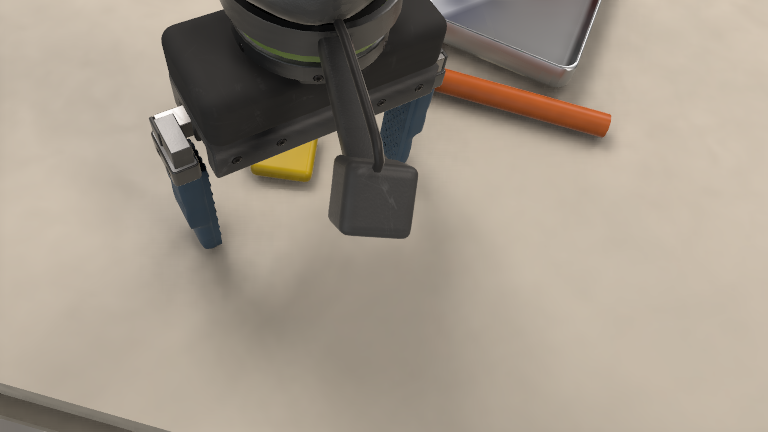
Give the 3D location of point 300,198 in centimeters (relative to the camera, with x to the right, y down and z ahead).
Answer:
(-4.9, -1.0, 37.0)

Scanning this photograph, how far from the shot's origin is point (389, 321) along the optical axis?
0.341 metres

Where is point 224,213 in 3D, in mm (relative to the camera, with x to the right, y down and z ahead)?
(-90, -1, 359)

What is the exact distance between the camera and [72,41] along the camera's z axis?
1.326 ft

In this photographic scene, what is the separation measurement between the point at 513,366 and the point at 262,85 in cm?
19.8

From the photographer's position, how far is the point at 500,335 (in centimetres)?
34.5

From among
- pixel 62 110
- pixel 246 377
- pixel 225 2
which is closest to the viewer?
pixel 225 2

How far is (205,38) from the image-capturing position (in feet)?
0.808

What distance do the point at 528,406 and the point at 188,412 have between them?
6.69 inches

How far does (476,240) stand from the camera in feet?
1.218

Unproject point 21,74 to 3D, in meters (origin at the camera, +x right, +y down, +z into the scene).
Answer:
(-0.221, -0.086, 0.387)

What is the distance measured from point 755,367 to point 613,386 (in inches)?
3.41

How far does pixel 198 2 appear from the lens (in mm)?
434

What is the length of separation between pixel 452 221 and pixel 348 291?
7.7 centimetres

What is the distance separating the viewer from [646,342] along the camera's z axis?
0.354 meters

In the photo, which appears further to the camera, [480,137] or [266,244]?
[480,137]

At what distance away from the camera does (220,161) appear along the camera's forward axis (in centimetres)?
26.1

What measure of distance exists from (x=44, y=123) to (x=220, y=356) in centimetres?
17.9

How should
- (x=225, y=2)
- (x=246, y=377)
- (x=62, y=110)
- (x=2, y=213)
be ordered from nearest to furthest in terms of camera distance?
(x=225, y=2) < (x=246, y=377) < (x=2, y=213) < (x=62, y=110)

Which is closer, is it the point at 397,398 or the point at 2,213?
the point at 397,398

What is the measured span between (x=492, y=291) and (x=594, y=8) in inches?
8.98

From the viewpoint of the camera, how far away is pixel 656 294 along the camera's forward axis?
36.9 centimetres

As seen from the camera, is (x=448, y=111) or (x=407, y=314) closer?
(x=407, y=314)
